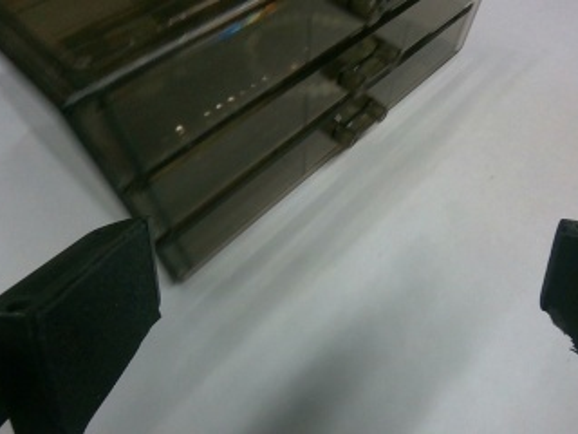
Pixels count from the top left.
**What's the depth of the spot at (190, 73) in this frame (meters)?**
The spot at (190, 73) sits about 0.111 m away.

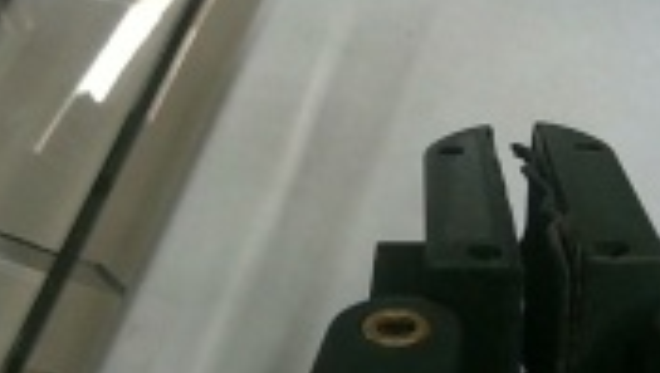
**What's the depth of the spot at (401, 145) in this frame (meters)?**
The spot at (401, 145) sits about 0.193 m away.

